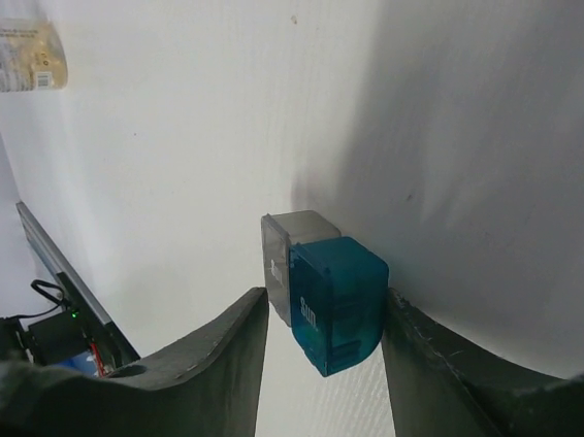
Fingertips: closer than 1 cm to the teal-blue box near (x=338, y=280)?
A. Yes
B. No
B.
